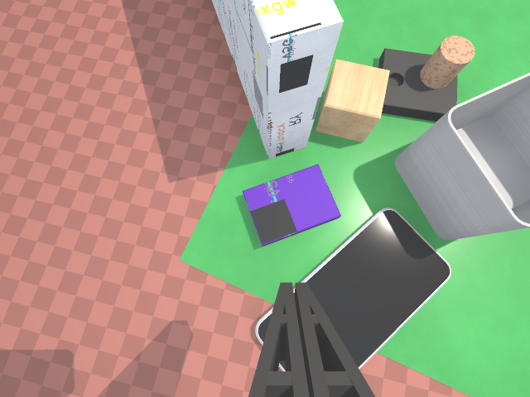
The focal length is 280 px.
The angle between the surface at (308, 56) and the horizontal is 90°.
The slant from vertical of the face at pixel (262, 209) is 90°.
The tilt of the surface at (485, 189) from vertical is 0°.
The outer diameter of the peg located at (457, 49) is 25 mm.
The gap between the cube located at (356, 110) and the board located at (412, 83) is 3 mm.
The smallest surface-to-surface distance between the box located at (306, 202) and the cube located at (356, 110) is 33 mm.
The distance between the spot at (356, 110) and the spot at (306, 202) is 75 mm.
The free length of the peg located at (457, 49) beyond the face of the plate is 30 mm.
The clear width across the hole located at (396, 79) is 13 mm.
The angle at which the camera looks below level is 76°.
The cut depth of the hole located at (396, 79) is 6 mm.
